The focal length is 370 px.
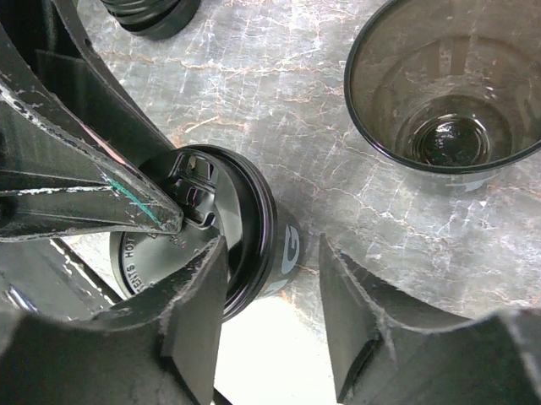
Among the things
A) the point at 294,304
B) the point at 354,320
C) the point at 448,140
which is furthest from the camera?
the point at 294,304

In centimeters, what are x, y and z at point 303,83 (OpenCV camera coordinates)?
(2.6, -9.1, 27.8)

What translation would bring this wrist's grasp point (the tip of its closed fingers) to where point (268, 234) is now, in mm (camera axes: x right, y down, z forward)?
(-2, -3, 9)

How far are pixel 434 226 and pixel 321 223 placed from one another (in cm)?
7.1

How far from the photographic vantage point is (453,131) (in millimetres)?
223

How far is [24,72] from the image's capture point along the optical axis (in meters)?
0.126

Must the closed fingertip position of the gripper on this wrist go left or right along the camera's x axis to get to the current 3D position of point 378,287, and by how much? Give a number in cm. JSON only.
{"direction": "right", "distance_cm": 2.6}

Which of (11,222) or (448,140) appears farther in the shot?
(448,140)

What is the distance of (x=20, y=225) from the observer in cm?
15.6

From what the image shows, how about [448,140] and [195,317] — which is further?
[448,140]

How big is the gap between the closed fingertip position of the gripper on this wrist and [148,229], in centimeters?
6.2

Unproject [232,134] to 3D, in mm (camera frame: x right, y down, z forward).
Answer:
(-30, -55, 295)

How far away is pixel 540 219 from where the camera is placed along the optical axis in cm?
19.6

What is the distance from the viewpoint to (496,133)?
20.9 centimetres

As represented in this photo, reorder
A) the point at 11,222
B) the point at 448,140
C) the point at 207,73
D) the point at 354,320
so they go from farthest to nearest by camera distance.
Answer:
1. the point at 207,73
2. the point at 448,140
3. the point at 11,222
4. the point at 354,320

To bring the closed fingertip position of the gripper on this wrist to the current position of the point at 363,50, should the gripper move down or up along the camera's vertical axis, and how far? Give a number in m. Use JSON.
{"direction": "up", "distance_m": 0.086}

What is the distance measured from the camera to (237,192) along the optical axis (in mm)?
156

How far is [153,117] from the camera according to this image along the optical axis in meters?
0.335

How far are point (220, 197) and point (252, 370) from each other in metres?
0.145

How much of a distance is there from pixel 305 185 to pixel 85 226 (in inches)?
5.72

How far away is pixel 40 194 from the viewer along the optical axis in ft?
0.510

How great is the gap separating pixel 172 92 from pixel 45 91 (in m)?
0.209

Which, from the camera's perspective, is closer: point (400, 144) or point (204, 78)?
point (400, 144)

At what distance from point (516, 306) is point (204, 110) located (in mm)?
260

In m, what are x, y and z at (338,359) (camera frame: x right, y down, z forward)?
(0.018, 0.042, 0.095)

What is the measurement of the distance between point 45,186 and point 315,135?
17.5cm

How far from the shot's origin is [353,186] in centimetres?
24.4
